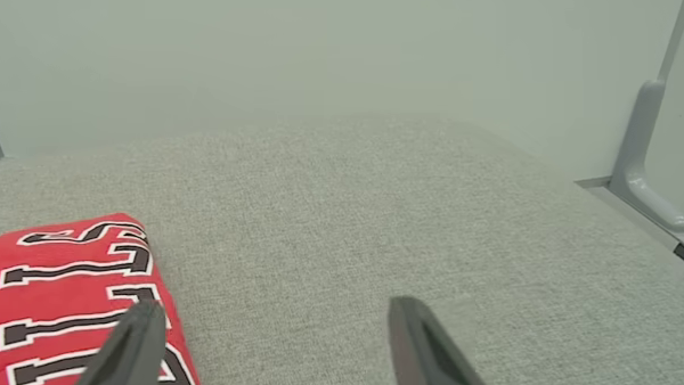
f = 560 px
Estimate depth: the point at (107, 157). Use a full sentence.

The scene depth at the point at (107, 157) is 37.2 centimeters.

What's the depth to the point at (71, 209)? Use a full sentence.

In camera coordinates, the point at (71, 209) has a depth of 31.2 centimeters.

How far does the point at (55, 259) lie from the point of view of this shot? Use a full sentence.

From where the picture was taken, the point at (55, 259) is about 24.2 centimeters away.

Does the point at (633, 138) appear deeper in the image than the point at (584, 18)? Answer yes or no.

Yes.

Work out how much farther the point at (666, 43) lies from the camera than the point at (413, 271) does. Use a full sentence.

Compared with the point at (413, 271), the point at (666, 43) is farther from the lens by 62.7 centimeters.

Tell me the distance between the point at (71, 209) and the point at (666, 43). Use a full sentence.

The real-world distance between the point at (71, 209) and the point at (666, 43) is approximately 89.6 centimeters.

